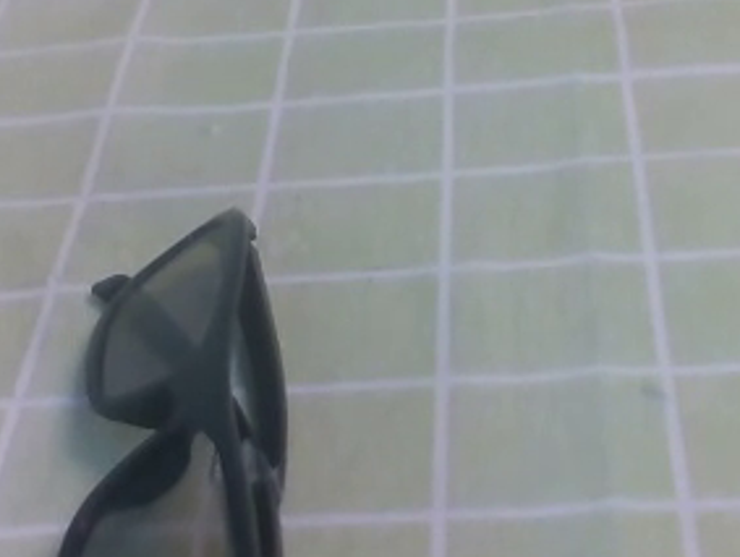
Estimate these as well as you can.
1. Is the surface at <485, 532> less than 0.7 m from the camera?
[A] No
[B] Yes
[B]
2. Depth comparison between the surface at <260, 48> and the surface at <302, 521>: which is farther?
[A] the surface at <302, 521>
[B] the surface at <260, 48>
[B]
3. i need the depth for the surface at <338, 294>
[A] 0.564 m
[B] 0.394 m
[B]
4. When you look at this photo, can you tell me which of the two, the surface at <545, 537> or the surface at <202, 244>, is positioned farther away from the camera that took it?
[A] the surface at <545, 537>
[B] the surface at <202, 244>
[B]
5. What is the Euclidean distance between the surface at <545, 537> and the surface at <302, 521>?
[A] 0.078 m
[B] 0.051 m
[B]
